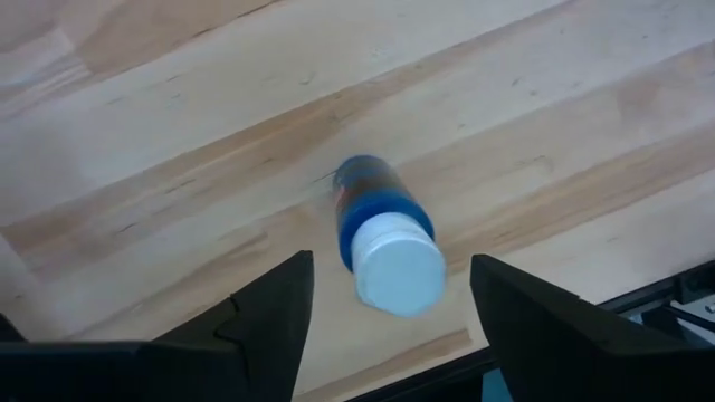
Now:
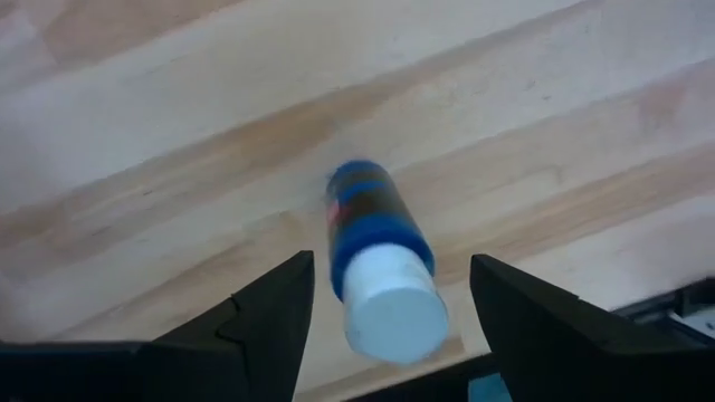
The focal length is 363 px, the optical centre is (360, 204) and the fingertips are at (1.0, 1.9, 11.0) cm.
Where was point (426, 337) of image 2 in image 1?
[426, 290]
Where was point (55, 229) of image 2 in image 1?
[80, 228]
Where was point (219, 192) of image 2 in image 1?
[233, 189]
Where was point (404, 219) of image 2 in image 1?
[406, 196]
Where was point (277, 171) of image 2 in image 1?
[287, 168]
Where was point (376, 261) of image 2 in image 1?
[380, 223]
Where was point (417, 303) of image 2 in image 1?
[419, 255]
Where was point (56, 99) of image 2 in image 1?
[86, 107]
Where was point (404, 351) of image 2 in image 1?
[406, 302]
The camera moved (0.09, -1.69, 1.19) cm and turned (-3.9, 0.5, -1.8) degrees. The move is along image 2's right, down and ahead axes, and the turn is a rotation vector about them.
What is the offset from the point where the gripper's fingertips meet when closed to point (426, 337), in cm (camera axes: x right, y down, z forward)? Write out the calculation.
Match in image 1: (426, 290)
Lens distortion: small
Corrected for the turn = (426, 290) rotated by (3.9, -0.5, 1.8) degrees = (420, 266)
Disparity in y = 266 - 337 = -71 px
Pixels from centre = 266 - 204 = 62 px
Depth = (focal length * move down - pixels from centre * move ahead) / disparity = (363 * (-1.69) - 62 * 1.19) / (-71) = (-613.47 - 73.78) / (-71) = -687.25 / (-71) = 9.7 cm
Right of the camera = (x - centre x) * depth / focal length = (426 - 360) * 9.7 / 363 = 1.8 cm
Down from the camera = (y - centre y) * depth / focal length = (337 - 204) * 9.7 / 363 = 3.6 cm
From the fingertips = (right, down, depth) - fingertips = (1.8, 3.6, 9.7) - (1.0, 1.9, 11.0) = (0.8, 1.7, -1.3) cm
If I closed now, would that point be between the fingertips? maybe
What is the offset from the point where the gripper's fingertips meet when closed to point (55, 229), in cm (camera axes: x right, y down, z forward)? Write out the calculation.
Match in image 1: (80, 228)
Lens distortion: small
Corrected for the turn = (80, 228) rotated by (3.9, -0.5, 1.8) degrees = (75, 194)
Disparity in y = 194 - 229 = -35 px
Pixels from centre = 194 - 204 = -10 px
Depth = (focal length * move down - pixels from centre * move ahead) / disparity = (363 * (-1.69) - (-10) * 1.19) / (-35) = (-613.47 - (-11.9)) / (-35) = -601.57 / (-35) = 17.2 cm
Right of the camera ~ -14.7 cm
Down from the camera ~ 1.2 cm
From the fingertips = (right, down, depth) - fingertips = (-14.7, 1.2, 17.2) - (1.0, 1.9, 11.0) = (-15.7, -0.7, 6.2) cm
If I closed now, would that point be between the fingertips? no
